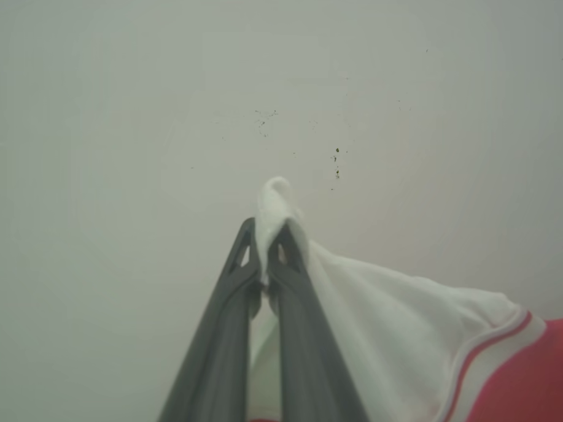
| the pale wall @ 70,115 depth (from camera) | 37.3 cm |
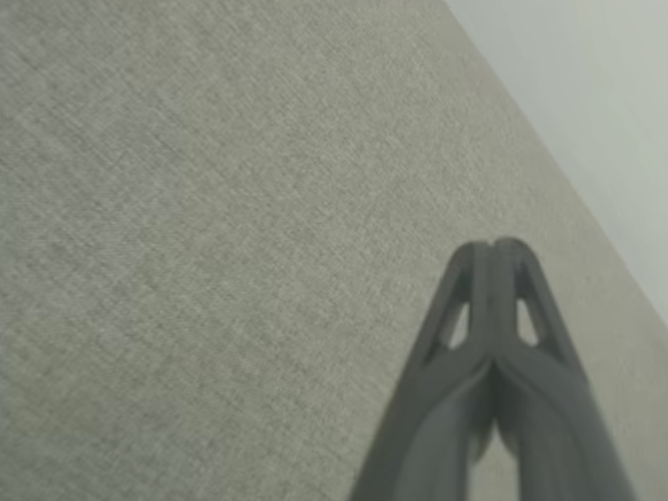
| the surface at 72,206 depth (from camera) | 19.5 cm |
